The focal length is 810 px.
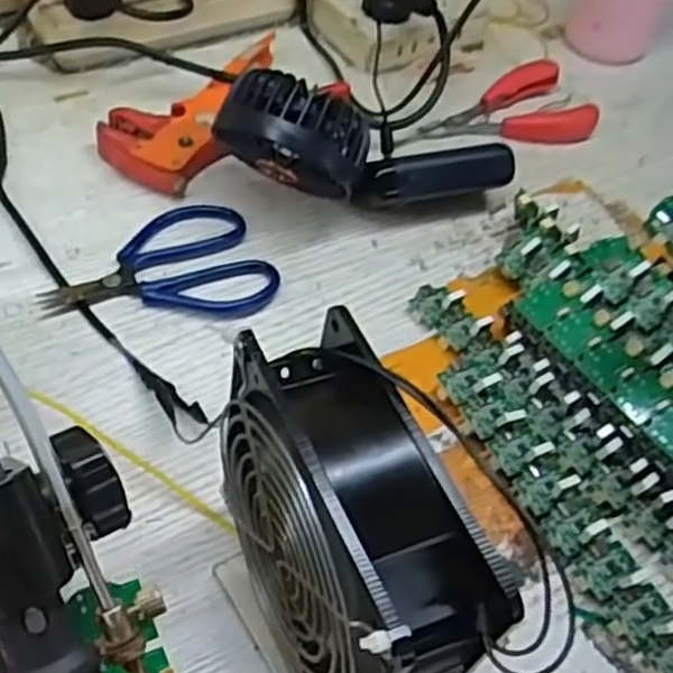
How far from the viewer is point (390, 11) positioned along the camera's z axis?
0.598m

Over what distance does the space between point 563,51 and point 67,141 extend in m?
0.387

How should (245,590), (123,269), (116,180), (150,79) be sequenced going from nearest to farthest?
(245,590) < (123,269) < (116,180) < (150,79)

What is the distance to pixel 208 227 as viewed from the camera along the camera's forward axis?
47.5 cm

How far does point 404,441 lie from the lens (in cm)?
24.9

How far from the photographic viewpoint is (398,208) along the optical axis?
51.0 centimetres

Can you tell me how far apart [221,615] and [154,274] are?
7.77 inches

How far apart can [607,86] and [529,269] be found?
0.240m

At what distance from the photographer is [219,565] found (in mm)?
340

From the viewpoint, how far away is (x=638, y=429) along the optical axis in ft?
1.317

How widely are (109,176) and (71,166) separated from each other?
0.084 feet

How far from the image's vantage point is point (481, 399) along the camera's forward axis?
0.413 metres

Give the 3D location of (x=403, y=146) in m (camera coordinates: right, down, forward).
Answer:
(0.041, -0.125, 0.561)

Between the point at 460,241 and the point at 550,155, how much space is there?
119 millimetres

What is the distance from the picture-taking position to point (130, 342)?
1.356 feet

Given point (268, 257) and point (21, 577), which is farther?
point (268, 257)

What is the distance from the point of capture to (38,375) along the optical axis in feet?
1.303

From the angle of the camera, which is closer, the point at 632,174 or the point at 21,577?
the point at 21,577

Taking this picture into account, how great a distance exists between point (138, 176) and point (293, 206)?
0.314 ft

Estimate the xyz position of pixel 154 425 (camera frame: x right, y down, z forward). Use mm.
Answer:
(-90, 44, 385)

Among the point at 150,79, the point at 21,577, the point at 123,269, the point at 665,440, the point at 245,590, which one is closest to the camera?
the point at 21,577

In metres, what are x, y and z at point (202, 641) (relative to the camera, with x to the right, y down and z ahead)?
(-0.057, 0.128, 0.326)

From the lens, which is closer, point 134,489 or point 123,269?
point 134,489
